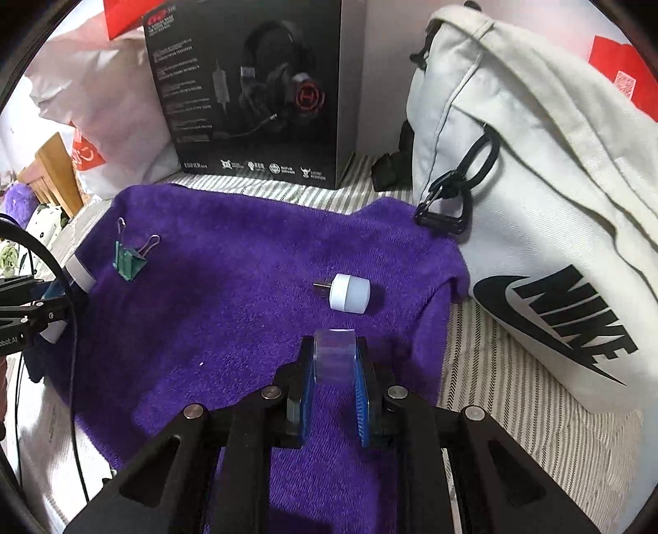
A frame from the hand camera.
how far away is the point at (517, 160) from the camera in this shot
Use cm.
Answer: 9.2 centimetres
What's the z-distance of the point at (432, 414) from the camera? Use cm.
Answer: 6.3 centimetres
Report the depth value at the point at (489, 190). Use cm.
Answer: 10.5 centimetres
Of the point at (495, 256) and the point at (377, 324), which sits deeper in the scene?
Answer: the point at (377, 324)
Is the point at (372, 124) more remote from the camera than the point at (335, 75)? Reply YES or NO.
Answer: YES
